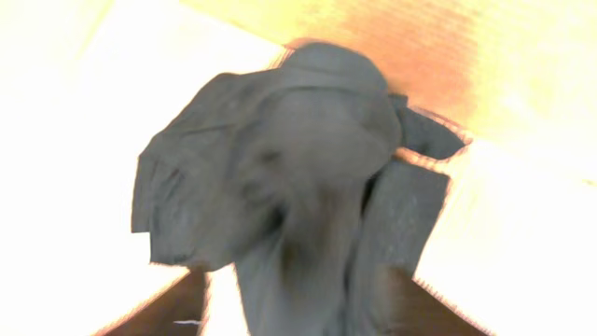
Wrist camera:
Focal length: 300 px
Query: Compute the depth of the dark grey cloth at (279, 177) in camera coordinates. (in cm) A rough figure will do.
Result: The camera is 30 centimetres from the dark grey cloth at (279, 177).
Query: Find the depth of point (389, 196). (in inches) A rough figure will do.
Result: Depth: 11 inches.
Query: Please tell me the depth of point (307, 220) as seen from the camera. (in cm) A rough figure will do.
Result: Its depth is about 29 centimetres.
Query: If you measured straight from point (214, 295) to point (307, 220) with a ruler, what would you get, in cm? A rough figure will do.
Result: Roughly 13 centimetres in a straight line.
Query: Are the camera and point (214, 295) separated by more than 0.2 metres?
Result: Yes.
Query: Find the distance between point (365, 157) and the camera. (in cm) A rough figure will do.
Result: Somewhere near 28 centimetres.
